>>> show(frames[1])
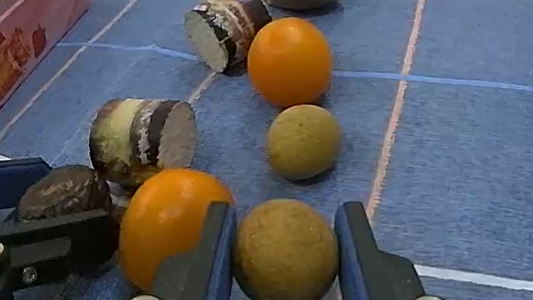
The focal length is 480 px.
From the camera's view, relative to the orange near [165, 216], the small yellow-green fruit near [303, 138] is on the right.
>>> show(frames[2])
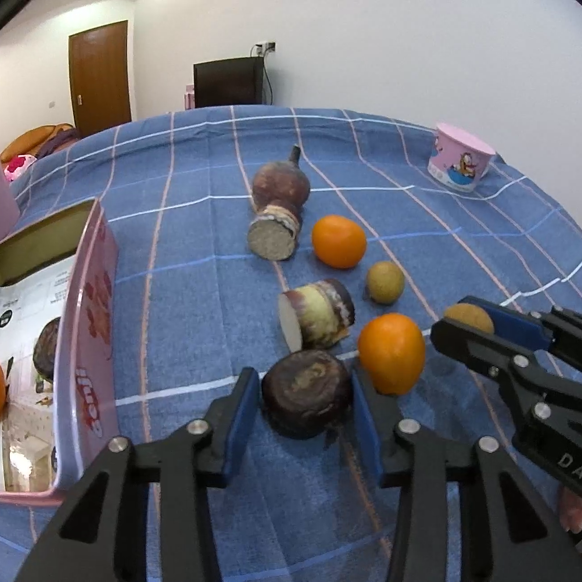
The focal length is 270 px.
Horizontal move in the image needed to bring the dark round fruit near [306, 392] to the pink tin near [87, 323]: left.
